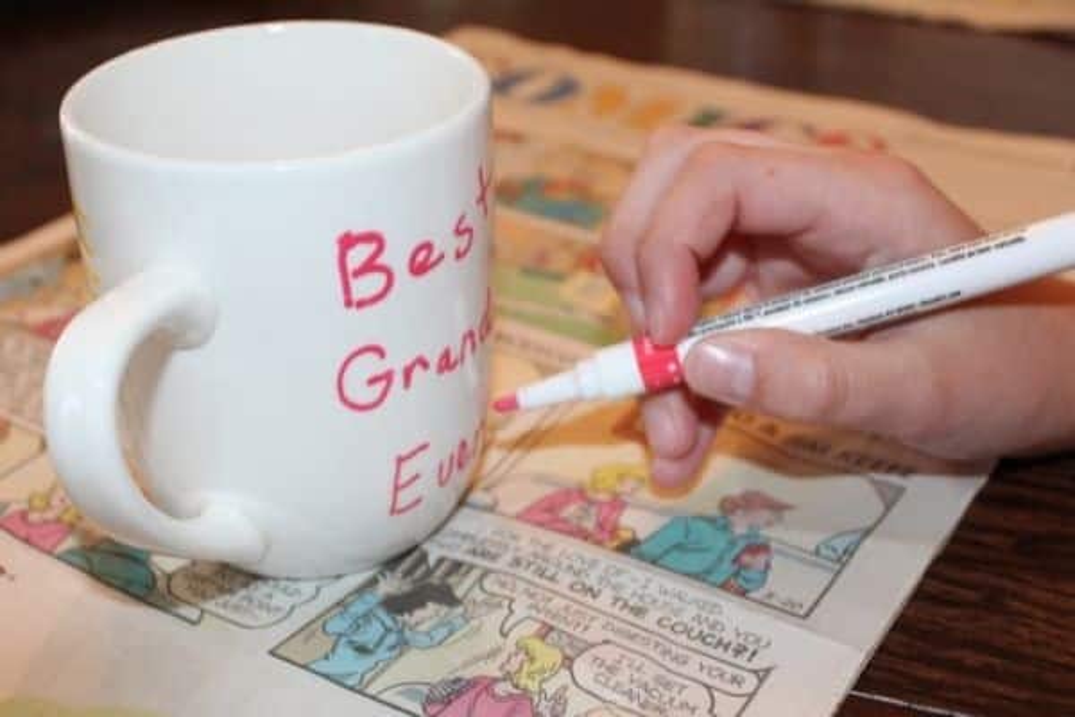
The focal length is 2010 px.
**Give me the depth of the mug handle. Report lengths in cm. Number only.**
36.7

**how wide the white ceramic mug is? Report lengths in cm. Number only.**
8.0

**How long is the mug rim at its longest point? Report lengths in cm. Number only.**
8.5

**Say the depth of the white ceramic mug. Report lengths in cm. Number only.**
38.5

